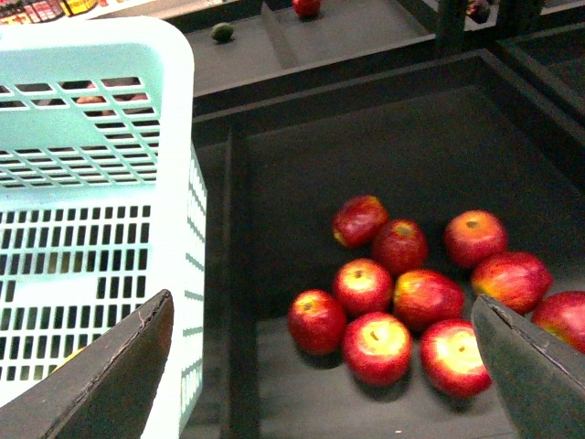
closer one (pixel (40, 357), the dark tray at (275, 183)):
Pixel (40, 357).
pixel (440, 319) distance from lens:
42.1 cm.
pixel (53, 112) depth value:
27.1 cm.
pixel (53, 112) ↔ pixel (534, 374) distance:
32.4 cm.
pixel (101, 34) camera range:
21.8 cm.
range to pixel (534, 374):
7.7 cm.
